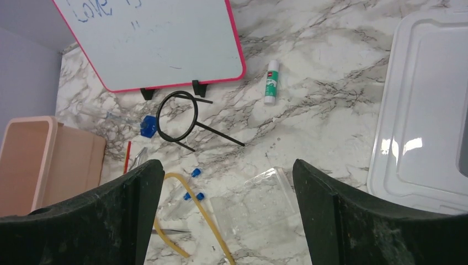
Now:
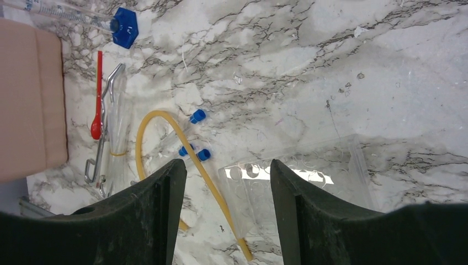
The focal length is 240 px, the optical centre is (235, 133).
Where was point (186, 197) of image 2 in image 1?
[187, 231]
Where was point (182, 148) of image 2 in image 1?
[187, 194]
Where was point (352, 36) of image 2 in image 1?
[272, 121]
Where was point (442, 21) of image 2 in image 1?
[305, 113]
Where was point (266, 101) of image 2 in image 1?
[235, 158]
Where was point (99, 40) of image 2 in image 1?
[130, 134]
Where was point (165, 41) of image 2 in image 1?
[175, 131]
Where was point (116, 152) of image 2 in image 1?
hidden
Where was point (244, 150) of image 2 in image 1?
[225, 189]
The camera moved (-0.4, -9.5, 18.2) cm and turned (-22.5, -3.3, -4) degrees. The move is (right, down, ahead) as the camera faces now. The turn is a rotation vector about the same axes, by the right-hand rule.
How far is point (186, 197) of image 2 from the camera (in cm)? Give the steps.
Same point in image 1: (187, 231)
Lens distortion: small
Corrected for the turn = (187, 231) rotated by (22.5, 3.3, 4) degrees = (201, 129)
Parallax in y = 129 - 197 = -68 px
Pixels from centre = 129 - 133 = -4 px
Depth = (focal length * move down - pixels from centre * move ahead) / parallax = (240 * (-9.5) - (-4) * 18.2) / (-68) = (-2280 - (-72.8)) / (-68) = -2207.2 / (-68) = 32.5 cm
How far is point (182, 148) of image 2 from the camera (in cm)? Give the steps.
Same point in image 1: (187, 194)
Lens distortion: small
Corrected for the turn = (187, 194) rotated by (22.5, 3.3, 4) degrees = (201, 95)
Parallax in y = 95 - 148 = -53 px
Pixels from centre = 95 - 133 = -38 px
Depth = (focal length * move down - pixels from centre * move ahead) / parallax = (240 * (-9.5) - (-38) * 18.2) / (-53) = (-2280 - (-691.6)) / (-53) = -1588.4 / (-53) = 30.0 cm
